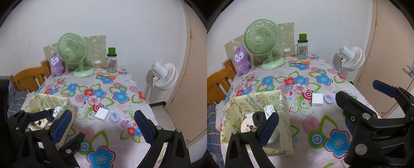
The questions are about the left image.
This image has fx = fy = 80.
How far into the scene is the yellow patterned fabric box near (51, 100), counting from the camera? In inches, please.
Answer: Roughly 10.5 inches.
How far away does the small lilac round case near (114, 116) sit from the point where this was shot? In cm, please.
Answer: 28.2 centimeters.
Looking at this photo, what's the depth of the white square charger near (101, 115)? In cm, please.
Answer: The camera is 27.6 centimeters from the white square charger near (101, 115).
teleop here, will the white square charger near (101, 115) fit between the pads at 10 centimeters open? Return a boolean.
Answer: True
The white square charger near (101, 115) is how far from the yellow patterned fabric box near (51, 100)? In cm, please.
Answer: Looks like 20.5 centimeters.
